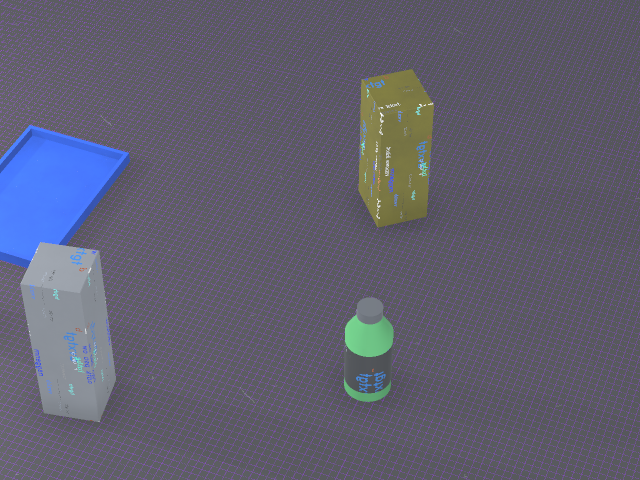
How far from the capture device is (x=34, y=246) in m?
2.042

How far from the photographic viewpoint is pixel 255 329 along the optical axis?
194.0cm

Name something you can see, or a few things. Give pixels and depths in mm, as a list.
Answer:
- box (69,330): 1731 mm
- tray (51,189): 2121 mm

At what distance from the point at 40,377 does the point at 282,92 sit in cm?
66.0

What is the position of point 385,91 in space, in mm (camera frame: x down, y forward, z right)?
(-185, 1975, 82)

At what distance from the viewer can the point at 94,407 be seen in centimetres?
181.6

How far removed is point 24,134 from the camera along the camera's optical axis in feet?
7.167

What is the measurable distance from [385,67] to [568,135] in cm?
29.5

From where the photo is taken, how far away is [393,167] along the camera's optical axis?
79.02 inches

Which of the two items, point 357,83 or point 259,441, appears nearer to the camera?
point 259,441

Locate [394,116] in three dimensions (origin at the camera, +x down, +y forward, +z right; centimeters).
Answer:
(-15.2, 194.9, 9.2)

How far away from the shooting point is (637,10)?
2.426m

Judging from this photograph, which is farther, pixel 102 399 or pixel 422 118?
pixel 422 118

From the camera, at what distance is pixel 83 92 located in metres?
2.277

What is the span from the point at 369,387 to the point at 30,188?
581mm

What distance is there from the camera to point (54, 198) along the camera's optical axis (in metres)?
2.108

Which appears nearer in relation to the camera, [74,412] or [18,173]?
[74,412]

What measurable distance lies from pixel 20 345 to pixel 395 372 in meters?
0.456
